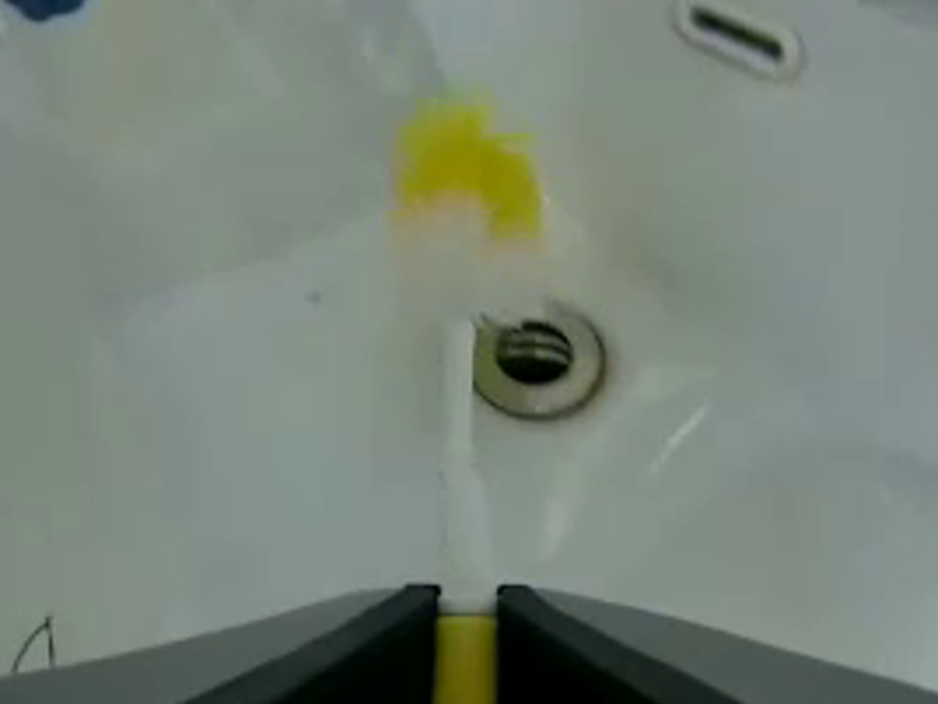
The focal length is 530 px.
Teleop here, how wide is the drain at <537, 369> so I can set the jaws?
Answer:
5.4 cm.
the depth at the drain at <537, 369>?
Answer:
22.2 cm.
